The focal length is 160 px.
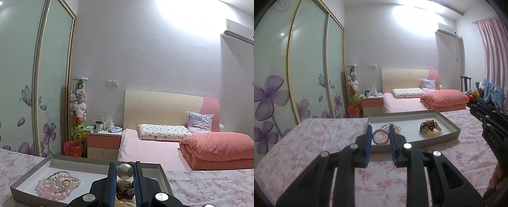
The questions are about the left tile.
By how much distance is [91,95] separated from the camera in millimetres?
2343

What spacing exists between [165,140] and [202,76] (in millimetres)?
1244

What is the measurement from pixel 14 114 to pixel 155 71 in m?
1.918

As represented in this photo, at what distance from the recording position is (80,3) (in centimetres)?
232.2

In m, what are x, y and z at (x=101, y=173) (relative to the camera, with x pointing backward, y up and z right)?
(-0.399, -0.190, -0.072)

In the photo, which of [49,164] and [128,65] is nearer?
[49,164]

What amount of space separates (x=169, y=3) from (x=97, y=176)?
9.305 feet

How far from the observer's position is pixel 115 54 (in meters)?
2.324

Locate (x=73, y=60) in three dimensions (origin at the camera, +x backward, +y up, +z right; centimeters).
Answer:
(-234.2, 70.1, -82.8)

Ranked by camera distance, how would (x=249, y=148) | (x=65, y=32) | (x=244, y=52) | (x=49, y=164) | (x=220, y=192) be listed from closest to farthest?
(x=220, y=192) → (x=49, y=164) → (x=249, y=148) → (x=65, y=32) → (x=244, y=52)

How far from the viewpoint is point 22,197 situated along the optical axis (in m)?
0.215

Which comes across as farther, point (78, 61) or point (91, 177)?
point (78, 61)

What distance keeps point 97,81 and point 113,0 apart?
4.798 feet

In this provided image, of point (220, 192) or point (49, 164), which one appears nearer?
point (220, 192)

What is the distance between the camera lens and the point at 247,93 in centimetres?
225.9

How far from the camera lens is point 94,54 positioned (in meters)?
2.334

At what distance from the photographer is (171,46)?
90.35 inches

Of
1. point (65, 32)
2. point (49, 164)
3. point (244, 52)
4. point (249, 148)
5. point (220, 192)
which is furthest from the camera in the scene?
point (244, 52)

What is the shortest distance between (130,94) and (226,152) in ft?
5.019

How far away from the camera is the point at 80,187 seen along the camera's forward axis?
0.321 metres

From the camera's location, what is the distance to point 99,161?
0.418 m

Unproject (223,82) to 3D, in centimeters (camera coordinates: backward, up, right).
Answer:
(-227.2, 39.4, 160.6)

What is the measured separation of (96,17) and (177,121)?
2088mm
